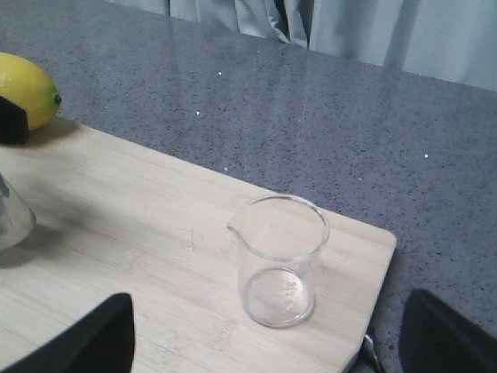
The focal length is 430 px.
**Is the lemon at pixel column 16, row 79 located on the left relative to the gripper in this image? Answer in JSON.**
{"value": true}

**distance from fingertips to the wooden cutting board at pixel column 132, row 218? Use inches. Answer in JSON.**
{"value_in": 8.4}

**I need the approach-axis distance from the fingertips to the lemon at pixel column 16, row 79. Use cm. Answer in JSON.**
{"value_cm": 24.8}

